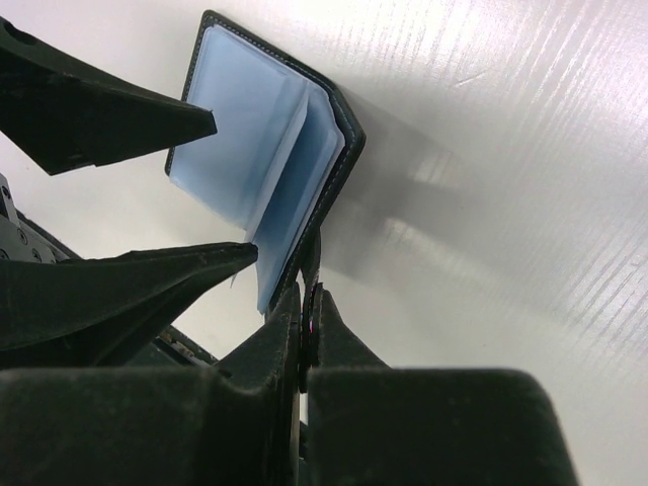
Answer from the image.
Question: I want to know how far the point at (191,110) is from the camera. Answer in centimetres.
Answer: 18.3 cm

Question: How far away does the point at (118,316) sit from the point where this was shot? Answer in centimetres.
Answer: 14.2 cm

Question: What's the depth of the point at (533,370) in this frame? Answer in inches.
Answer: 7.4 in

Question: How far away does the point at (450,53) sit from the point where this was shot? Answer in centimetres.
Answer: 16.7 cm

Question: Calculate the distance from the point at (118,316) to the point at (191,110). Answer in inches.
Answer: 3.8 in

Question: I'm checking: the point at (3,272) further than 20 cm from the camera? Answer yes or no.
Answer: No

